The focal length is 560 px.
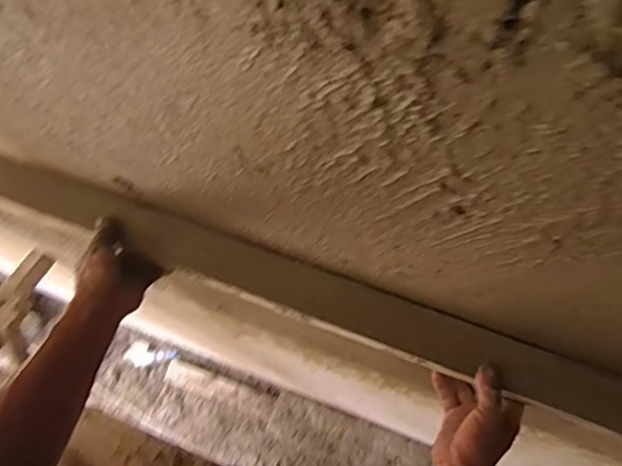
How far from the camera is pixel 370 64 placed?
27.7 cm

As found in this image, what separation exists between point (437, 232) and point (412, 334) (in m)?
0.194

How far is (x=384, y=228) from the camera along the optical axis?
0.464 meters

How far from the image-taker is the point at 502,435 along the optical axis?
0.554 m

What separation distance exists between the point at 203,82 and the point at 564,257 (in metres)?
0.270

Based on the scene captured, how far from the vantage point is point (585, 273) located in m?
0.381

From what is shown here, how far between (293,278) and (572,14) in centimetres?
47.3

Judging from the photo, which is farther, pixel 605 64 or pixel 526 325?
pixel 526 325

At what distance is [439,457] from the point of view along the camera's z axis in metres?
0.546

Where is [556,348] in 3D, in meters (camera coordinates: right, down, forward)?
(0.251, 0.117, 0.538)

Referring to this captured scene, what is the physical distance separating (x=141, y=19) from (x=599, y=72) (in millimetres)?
248

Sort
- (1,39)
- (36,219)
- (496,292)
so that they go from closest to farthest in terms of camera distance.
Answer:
(1,39) < (496,292) < (36,219)

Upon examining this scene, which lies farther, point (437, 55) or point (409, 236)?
point (409, 236)

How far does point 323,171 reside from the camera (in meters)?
0.416

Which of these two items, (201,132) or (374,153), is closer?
(374,153)

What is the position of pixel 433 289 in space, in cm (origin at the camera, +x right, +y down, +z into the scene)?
(12.5, 5.7, 54.9)

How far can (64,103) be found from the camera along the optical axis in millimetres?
505

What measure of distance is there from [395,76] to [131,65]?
0.660 feet

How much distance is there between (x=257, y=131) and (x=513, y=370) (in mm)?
367

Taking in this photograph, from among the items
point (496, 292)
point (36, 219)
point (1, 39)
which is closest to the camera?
point (1, 39)

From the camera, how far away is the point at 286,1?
26.0 cm

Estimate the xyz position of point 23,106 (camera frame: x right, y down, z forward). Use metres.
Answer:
(-0.260, -0.117, 0.554)

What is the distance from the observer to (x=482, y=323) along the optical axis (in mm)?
563
